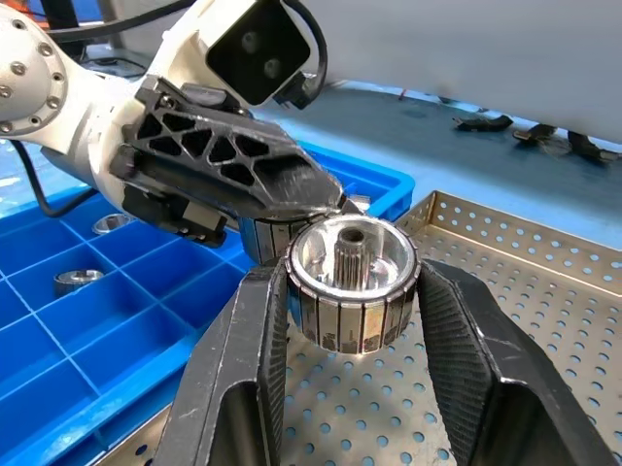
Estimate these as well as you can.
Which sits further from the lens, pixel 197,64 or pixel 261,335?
Pixel 197,64

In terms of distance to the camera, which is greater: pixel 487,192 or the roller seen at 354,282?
Pixel 487,192

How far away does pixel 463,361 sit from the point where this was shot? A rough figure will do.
7 cm

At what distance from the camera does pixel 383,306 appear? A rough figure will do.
9 cm

